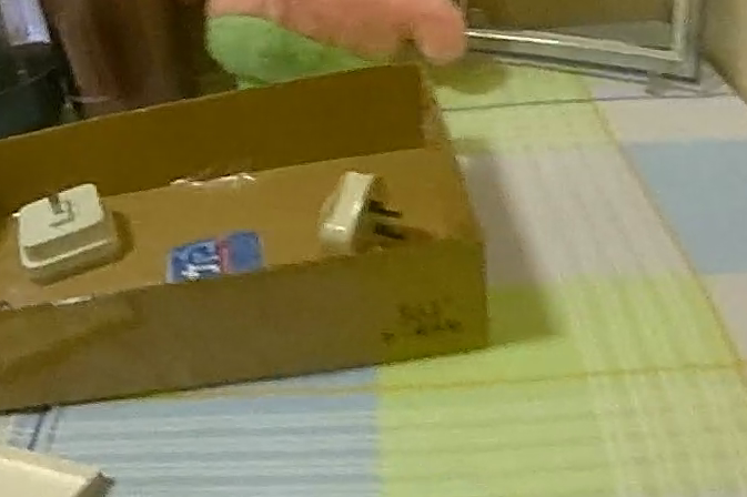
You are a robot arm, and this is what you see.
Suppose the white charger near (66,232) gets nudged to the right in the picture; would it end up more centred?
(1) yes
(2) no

(1)

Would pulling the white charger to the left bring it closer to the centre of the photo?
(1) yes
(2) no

(2)

